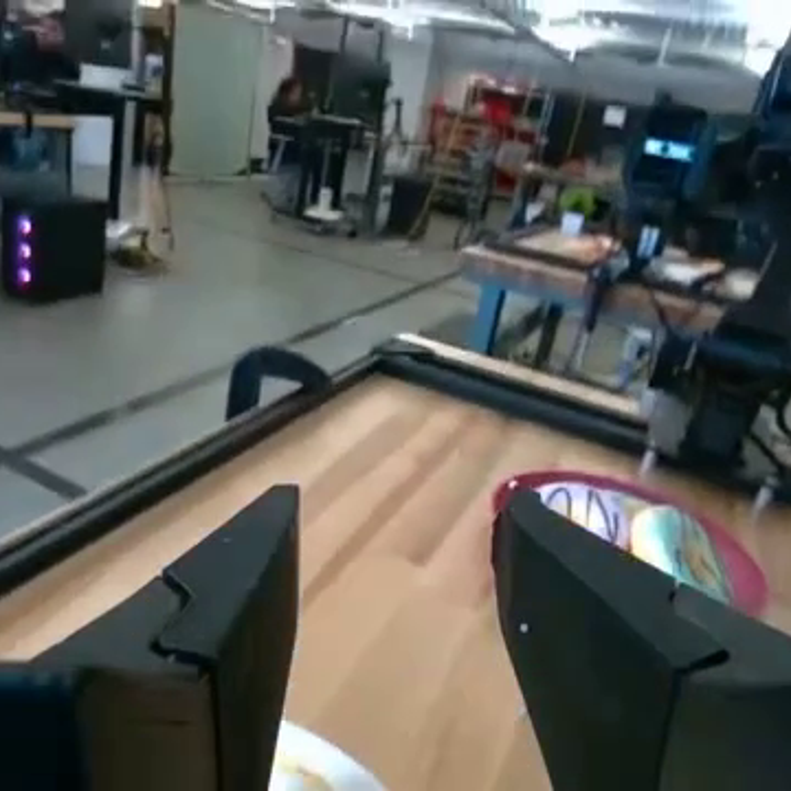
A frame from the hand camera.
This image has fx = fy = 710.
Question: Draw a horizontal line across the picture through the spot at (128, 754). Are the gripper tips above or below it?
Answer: above

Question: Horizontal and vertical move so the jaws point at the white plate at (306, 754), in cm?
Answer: 2.8 centimeters to the left; 20.7 centimeters down

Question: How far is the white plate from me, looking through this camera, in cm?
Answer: 32.5 centimeters

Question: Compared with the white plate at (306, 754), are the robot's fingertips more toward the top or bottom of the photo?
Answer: top

